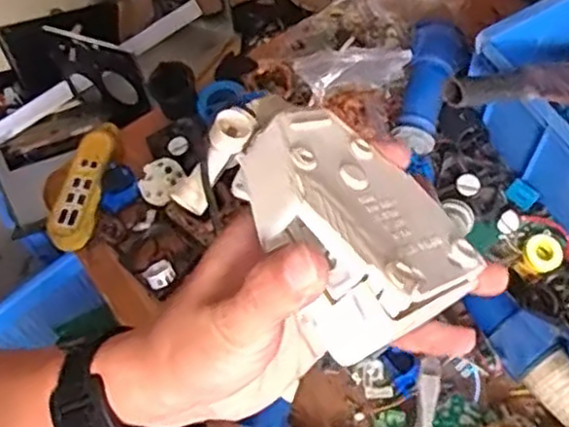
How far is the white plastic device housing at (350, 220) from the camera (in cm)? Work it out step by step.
Edge pixels: (275, 115), (422, 325)
True size ≈ 9.7 cm
Size in the image = sqrt((422 - 275)^2 + (325 - 115)^2) = 256 px
Focal length ≈ 700 px
Distance from the camera = focal length * true size / size in the image = 700 * 9.7 / 256 = 26.5 cm
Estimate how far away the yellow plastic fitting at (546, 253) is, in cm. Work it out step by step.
Edge pixels: (543, 233), (543, 274)
True size ≈ 5.3 cm
Size in the image = 274 - 233 = 41 px
Distance from the camera = focal length * true size / size in the image = 700 * 5.3 / 41 = 90.5 cm
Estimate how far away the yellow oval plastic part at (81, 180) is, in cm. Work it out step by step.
Edge pixels: (102, 125), (67, 252)
True size ≈ 18.4 cm
Size in the image = sqrt((102 - 67)^2 + (252 - 125)^2) = 132 px
Distance from the camera = focal length * true size / size in the image = 700 * 18.4 / 132 = 97.6 cm
